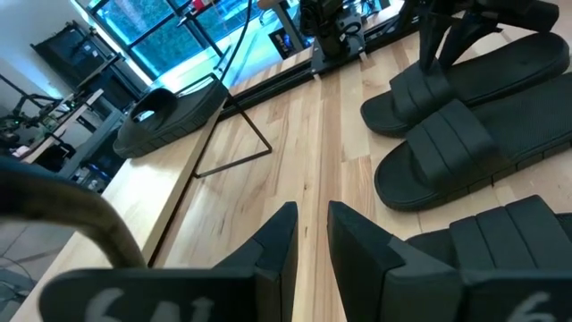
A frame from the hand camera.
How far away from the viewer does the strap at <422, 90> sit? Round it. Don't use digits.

fourteen inches

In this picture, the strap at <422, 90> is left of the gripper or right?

right

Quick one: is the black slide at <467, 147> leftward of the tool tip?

nope

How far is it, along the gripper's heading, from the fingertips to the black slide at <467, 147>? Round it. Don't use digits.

six inches

